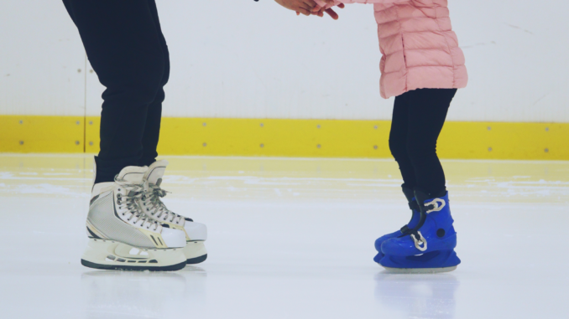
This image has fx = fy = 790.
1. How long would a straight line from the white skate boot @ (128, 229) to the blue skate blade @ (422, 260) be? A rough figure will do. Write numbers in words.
eighty centimetres
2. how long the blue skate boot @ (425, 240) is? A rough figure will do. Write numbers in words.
twenty-five centimetres
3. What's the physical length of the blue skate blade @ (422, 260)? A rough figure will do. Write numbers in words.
twenty-two centimetres
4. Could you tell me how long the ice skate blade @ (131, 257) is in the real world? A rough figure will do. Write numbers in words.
twenty-seven centimetres
